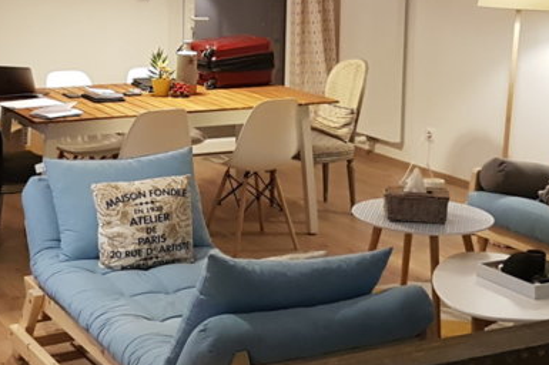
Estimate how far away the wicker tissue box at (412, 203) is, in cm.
467.8
